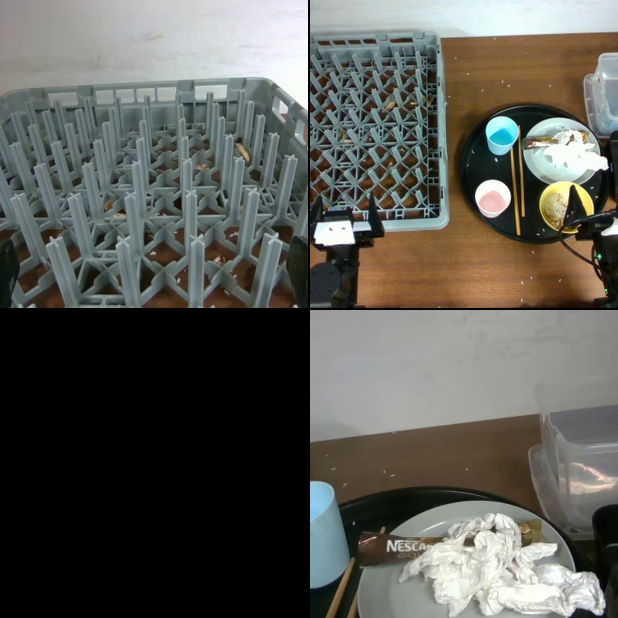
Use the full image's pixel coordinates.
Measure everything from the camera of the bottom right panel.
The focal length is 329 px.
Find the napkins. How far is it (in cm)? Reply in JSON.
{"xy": [502, 568], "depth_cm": 27.0}
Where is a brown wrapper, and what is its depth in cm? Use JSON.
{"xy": [401, 546], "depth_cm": 29.5}
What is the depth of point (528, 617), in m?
0.259
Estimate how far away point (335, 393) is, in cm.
61.0
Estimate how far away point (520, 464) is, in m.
0.471
